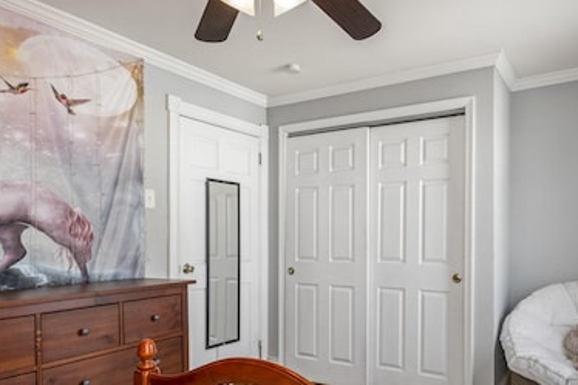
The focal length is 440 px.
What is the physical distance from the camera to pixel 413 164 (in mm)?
3276

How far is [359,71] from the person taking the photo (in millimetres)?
3370

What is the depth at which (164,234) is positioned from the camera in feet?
10.1

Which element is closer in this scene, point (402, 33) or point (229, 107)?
point (402, 33)

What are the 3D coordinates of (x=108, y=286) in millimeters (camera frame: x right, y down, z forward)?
(-922, 503, 2368)

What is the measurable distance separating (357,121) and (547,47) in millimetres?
1390

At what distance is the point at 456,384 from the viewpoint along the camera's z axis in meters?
2.90

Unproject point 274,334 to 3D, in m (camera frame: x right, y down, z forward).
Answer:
(-0.12, 1.27, 3.82)

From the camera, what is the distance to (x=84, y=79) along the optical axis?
2.79 meters

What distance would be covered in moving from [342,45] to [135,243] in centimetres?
182

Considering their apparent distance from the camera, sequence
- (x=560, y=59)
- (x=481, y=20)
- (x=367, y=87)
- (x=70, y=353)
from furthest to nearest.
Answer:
(x=367, y=87), (x=560, y=59), (x=481, y=20), (x=70, y=353)

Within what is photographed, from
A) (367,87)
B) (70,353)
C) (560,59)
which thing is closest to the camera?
(70,353)

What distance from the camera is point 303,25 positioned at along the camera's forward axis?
2.67 metres

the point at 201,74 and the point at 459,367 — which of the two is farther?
the point at 201,74

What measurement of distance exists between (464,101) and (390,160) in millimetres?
680

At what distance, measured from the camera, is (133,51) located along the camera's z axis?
3.05 m

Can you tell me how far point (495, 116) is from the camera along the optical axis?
9.68 feet

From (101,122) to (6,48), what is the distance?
21.6 inches

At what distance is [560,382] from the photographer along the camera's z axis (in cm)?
214

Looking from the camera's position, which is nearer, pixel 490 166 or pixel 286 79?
pixel 490 166

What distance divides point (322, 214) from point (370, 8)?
5.55 ft

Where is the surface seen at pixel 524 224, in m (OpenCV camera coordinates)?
(1.88, 0.26, 3.30)

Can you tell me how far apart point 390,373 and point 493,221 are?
140cm
